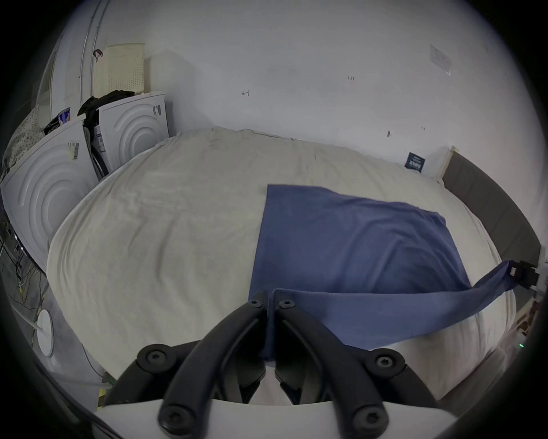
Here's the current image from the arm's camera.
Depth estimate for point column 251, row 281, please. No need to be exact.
23cm

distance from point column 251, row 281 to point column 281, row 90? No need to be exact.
105cm

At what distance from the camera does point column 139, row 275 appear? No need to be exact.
20cm

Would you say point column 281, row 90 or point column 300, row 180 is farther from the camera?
point column 281, row 90

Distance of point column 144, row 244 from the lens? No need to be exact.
25cm

